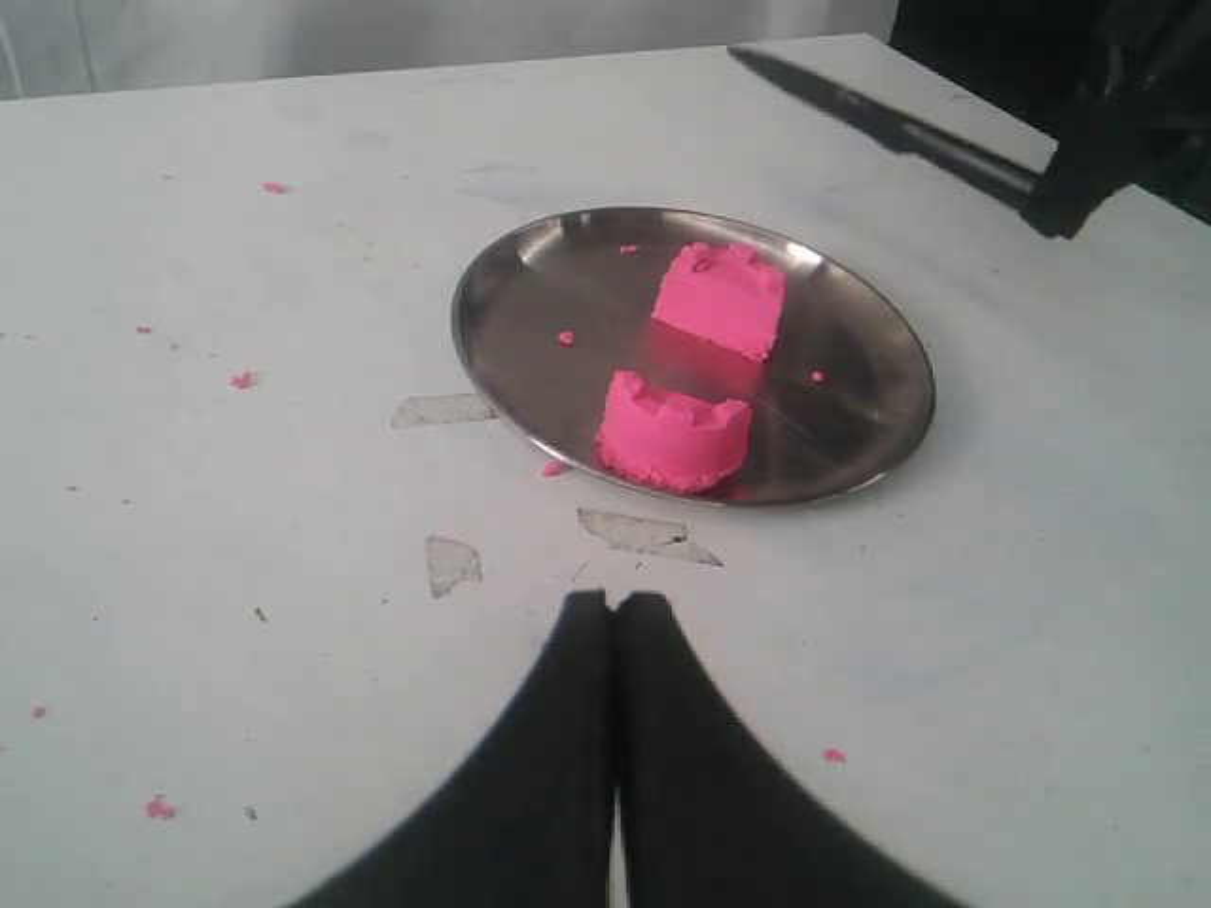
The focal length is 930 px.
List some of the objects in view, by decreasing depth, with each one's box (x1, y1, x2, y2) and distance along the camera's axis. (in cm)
round metal plate: [452, 208, 935, 505], 51.5 cm
pink dough piece: [653, 242, 785, 361], 48.7 cm
pink dough piece: [598, 371, 751, 494], 41.5 cm
pink dough piece: [144, 794, 178, 821], 29.0 cm

